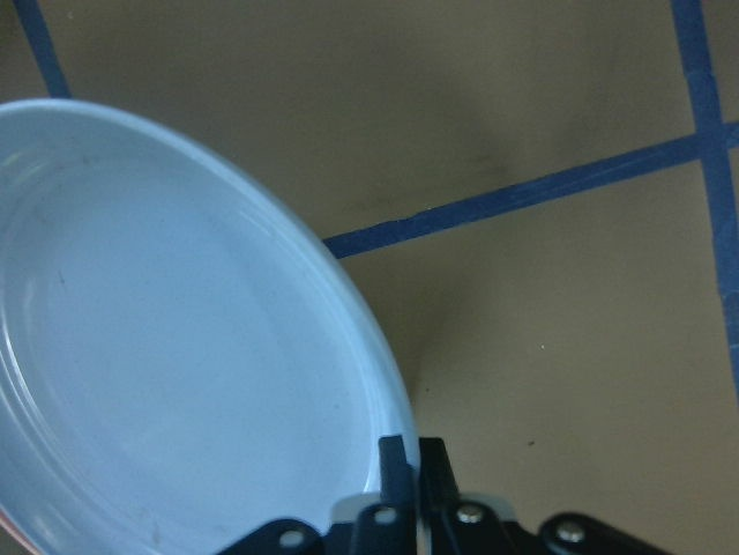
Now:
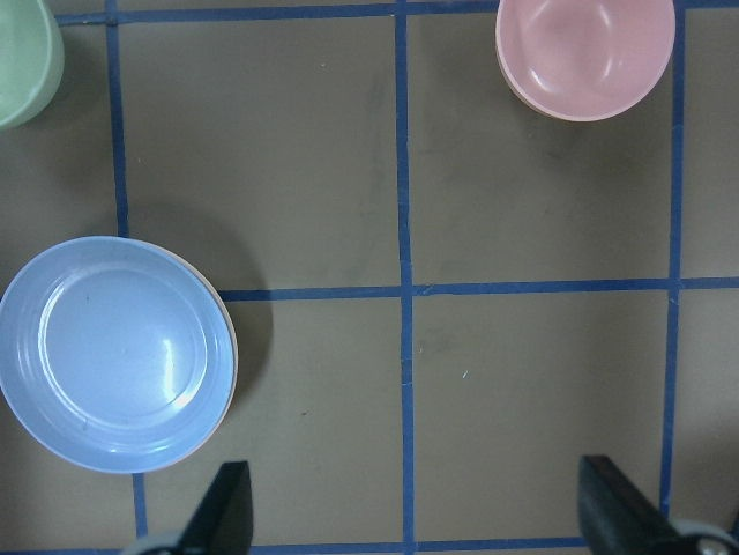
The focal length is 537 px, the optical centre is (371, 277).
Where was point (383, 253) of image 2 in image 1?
[643, 68]
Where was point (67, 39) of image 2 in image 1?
out of view
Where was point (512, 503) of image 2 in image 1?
out of view
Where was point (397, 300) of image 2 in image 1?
[694, 167]
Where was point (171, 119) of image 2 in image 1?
out of view
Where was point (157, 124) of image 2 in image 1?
out of view
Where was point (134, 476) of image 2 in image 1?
out of view
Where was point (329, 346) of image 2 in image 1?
[556, 303]
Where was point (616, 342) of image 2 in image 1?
out of view
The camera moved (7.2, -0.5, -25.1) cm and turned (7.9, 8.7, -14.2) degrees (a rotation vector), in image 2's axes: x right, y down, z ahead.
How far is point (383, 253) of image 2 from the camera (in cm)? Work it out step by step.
Match in image 1: (643, 68)
Lens distortion: small
With the camera's turn undone = (643, 68) rotated by (-7.9, -8.7, 14.2) degrees = (570, 215)
Shift in x = 570 - 383 = 187 px
Pixels from centre = 570 - 371 = 199 px
Depth = (focal length * move right - pixels from centre * move ahead) / shift = (537 * 7.2 - 199 * (-25.1)) / 187 = (3866.4 - (-4994.9)) / 187 = 8861.3 / 187 = 47.4 cm
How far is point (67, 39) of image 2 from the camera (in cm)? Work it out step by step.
Match in image 1: out of view, so can't triangulate
Depth by eye: about 45.3 cm
